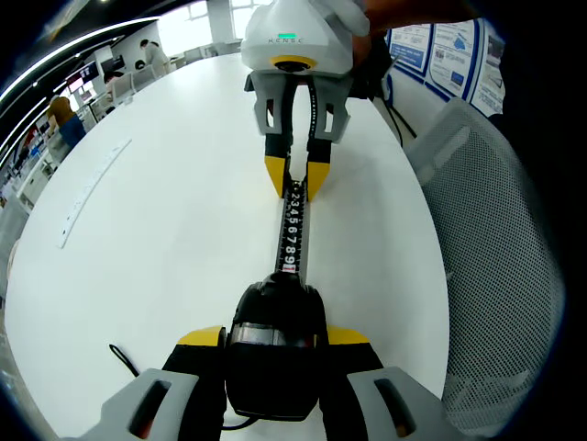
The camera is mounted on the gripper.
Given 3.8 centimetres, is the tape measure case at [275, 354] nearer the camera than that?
No
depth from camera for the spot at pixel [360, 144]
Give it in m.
0.271 metres
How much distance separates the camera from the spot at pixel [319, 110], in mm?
143 millimetres
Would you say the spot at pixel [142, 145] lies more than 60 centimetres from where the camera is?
No
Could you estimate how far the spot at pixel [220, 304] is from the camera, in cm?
15.5 centimetres
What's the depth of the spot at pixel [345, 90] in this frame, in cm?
12.5 centimetres
